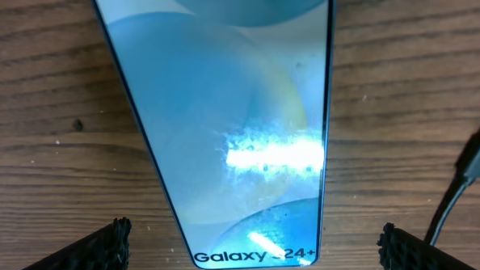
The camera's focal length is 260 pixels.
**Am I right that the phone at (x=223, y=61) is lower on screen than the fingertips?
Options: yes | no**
no

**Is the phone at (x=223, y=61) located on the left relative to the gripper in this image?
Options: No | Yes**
Yes

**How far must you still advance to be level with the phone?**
0.8 in.

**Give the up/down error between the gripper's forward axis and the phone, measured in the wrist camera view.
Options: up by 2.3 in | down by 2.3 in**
up by 2.3 in

